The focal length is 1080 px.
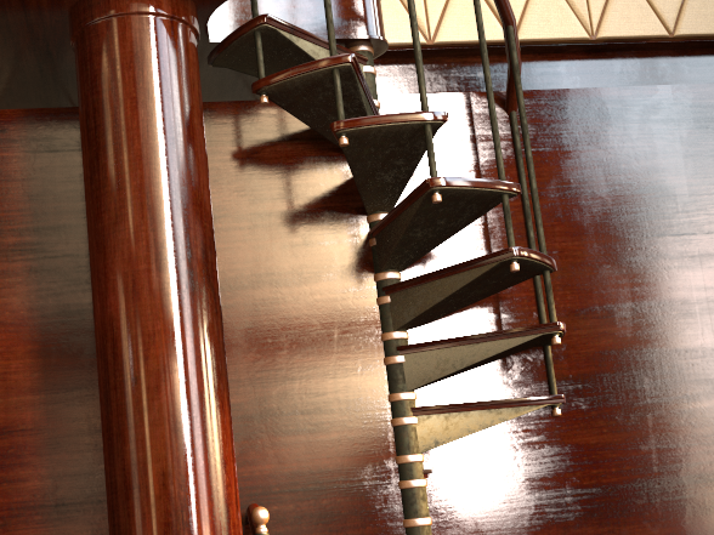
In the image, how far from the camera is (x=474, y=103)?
10.4 ft

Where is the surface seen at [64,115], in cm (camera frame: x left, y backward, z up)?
(79, -290, 41)

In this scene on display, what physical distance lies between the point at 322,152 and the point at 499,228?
545 mm

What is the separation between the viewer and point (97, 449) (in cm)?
269

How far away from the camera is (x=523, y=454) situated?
294 centimetres

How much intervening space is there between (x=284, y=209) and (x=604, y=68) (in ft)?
5.41

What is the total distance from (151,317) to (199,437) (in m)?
0.30

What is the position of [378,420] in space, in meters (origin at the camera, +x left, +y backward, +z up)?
(-0.06, -2.88, -0.41)

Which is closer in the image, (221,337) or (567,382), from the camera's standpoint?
(221,337)

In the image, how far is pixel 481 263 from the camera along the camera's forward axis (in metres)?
2.73

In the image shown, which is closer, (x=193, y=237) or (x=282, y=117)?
(x=193, y=237)

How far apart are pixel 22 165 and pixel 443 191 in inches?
44.2

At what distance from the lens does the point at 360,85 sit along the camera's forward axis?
279 centimetres

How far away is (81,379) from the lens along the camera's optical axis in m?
2.73

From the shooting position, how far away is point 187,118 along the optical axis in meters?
2.61

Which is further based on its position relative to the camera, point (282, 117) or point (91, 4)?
point (282, 117)

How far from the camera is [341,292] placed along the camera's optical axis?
2.94m

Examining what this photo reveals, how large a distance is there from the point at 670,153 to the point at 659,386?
0.70 m

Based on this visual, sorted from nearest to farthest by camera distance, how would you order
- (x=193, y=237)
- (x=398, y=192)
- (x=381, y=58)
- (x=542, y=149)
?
1. (x=193, y=237)
2. (x=398, y=192)
3. (x=542, y=149)
4. (x=381, y=58)

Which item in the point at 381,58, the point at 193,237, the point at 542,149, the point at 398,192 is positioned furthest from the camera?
the point at 381,58

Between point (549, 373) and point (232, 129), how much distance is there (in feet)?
3.62

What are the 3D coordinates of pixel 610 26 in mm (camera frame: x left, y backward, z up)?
(-898, -3999, 859)

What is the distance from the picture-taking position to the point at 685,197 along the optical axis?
325 centimetres
